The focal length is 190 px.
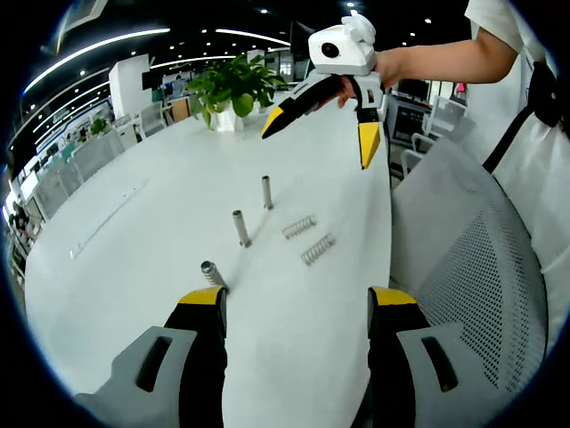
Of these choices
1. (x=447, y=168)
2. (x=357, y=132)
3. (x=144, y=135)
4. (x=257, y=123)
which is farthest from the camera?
(x=144, y=135)

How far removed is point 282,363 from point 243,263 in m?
0.135

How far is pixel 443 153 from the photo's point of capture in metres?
0.221

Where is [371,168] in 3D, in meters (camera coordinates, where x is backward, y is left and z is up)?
(-0.425, -0.196, 0.098)

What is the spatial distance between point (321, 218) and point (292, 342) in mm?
189

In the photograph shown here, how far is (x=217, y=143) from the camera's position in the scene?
1.863 ft

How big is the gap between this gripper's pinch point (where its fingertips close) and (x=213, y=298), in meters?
0.055

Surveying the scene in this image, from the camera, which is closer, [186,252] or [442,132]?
[186,252]

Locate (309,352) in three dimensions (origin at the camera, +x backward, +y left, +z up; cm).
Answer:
(-14.8, -1.8, -14.5)

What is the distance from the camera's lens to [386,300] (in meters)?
0.084

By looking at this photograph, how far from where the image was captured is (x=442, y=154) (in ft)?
0.740

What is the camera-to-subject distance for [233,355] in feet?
0.469

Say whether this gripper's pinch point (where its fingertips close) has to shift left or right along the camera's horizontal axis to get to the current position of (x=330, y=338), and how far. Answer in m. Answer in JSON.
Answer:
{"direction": "right", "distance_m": 0.037}

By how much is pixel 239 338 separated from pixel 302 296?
87mm

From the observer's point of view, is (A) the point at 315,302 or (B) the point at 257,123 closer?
(A) the point at 315,302

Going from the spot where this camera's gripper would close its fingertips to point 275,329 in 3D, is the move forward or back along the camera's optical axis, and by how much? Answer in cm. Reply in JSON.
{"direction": "forward", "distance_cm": 5.3}

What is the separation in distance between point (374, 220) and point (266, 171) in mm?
247

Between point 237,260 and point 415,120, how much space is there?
9.425ft

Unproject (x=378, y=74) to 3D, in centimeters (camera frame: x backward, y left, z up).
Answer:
(-17.7, -11.0, 17.1)

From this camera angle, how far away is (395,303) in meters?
0.080

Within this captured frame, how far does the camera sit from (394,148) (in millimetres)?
2173

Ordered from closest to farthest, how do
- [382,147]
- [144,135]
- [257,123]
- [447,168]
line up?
[447,168] → [382,147] → [257,123] → [144,135]

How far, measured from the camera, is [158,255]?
0.769 feet

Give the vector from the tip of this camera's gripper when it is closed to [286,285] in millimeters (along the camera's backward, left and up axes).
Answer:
(-94, 10, -33)

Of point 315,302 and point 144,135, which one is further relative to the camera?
point 144,135

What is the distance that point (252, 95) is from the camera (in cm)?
58.6

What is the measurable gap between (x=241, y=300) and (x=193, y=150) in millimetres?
529
